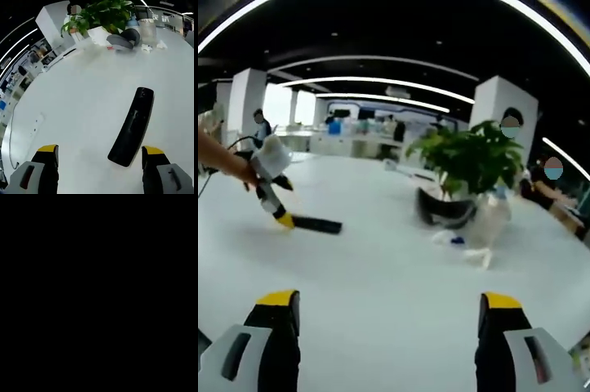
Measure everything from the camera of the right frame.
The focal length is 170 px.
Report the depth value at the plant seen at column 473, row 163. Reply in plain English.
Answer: It's roughly 43.1 cm from the lens.
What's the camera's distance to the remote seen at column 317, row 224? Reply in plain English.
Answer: Roughly 35.8 cm.
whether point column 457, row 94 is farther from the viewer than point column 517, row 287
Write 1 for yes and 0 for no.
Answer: 1
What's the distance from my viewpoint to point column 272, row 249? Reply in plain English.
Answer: It's about 26.5 cm away.
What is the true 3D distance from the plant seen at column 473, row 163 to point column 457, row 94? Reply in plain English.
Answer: About 467.2 cm.
